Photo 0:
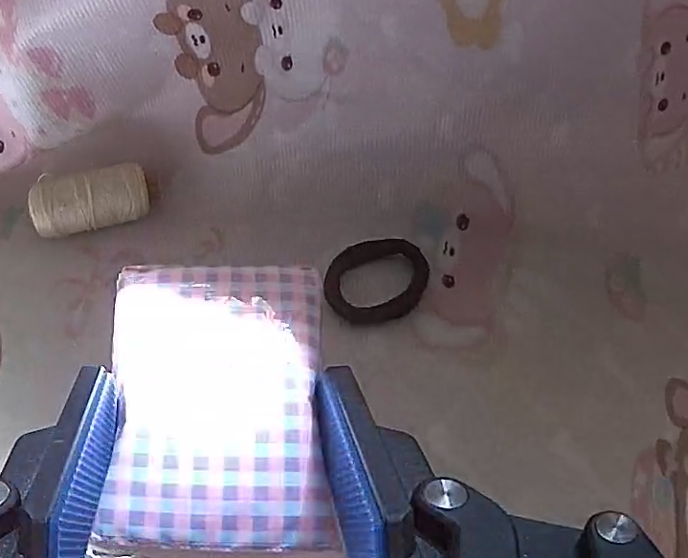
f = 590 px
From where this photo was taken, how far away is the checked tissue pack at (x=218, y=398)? Approximately 122 millimetres
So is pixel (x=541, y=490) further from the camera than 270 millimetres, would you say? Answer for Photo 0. No
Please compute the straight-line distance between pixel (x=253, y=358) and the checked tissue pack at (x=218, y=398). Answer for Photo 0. Approximately 13 millimetres
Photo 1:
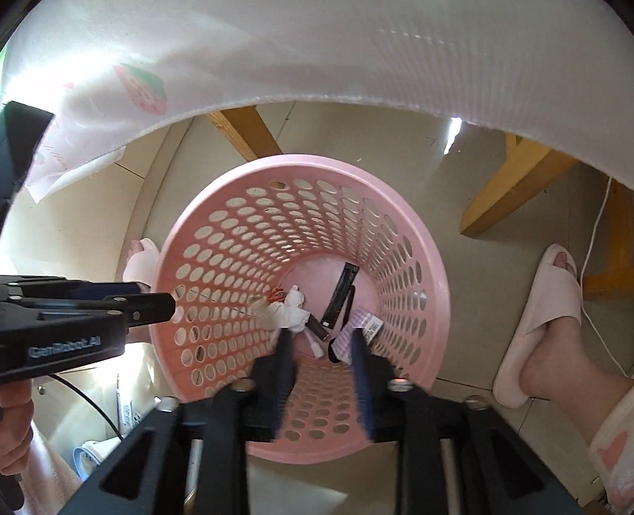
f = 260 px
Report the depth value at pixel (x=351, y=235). Approximately 291 millimetres
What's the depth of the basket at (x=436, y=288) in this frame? Approximately 159 millimetres
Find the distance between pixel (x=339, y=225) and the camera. Approximately 282 millimetres
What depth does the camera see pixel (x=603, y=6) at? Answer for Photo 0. Approximately 165 millimetres
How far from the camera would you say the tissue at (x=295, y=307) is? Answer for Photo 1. Approximately 385 millimetres
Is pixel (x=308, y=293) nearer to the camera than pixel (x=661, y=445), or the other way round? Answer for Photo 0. Pixel (x=308, y=293)
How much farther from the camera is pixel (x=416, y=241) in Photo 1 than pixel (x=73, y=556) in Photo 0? 93 millimetres
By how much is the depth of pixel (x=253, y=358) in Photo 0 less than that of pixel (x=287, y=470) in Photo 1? 225 millimetres
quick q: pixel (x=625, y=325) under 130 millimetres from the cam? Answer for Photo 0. No
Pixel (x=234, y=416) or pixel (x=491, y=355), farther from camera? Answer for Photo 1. Pixel (x=491, y=355)
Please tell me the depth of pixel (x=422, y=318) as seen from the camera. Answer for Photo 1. Approximately 183 millimetres
